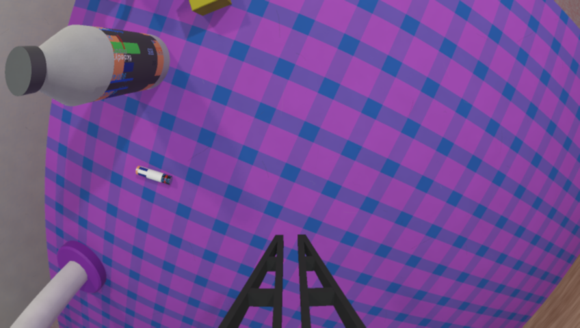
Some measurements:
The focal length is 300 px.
In the gripper's forward direction, the gap from the tips to the battery measures fifteen centimetres.
The forward distance from the fingertips along the approach axis to the bottle is three centimetres.
The lateral offset of the battery from the gripper fingertips is fifteen centimetres to the left.
Distance from the claw tips to point 89,39 is estimated at eighteen centimetres.
Of point 538,168 and point 373,301, the one the claw is nearest to is point 373,301.
Viewed through the wrist-mounted camera, the bottle is displaced vertically from the gripper's boresight by ten centimetres up.
